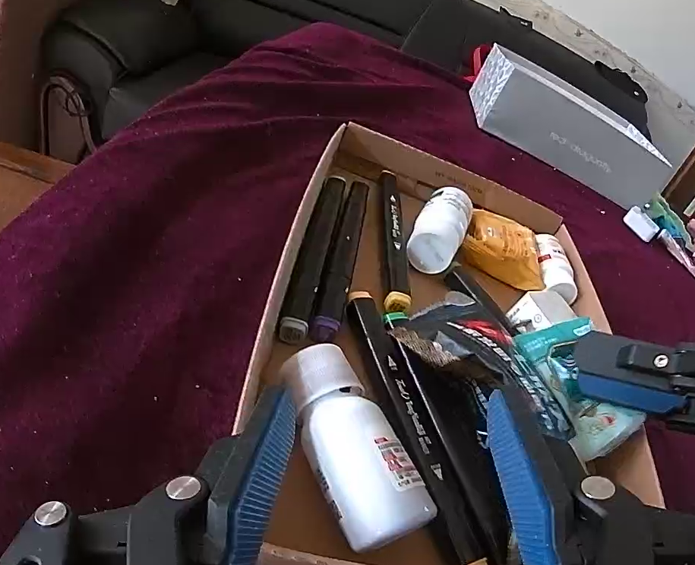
- viewer distance to point (554, 544): 6.4cm
- deeper of the cardboard tray seen at (270, 314) and point (232, 532): the cardboard tray seen at (270, 314)
- point (26, 420) compared to point (636, 108), nearer: point (26, 420)
- the grey box seen at (567, 130) depth value: 53.5cm
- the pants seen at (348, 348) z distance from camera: not in this picture
- yellow packet pixel: (498, 248)
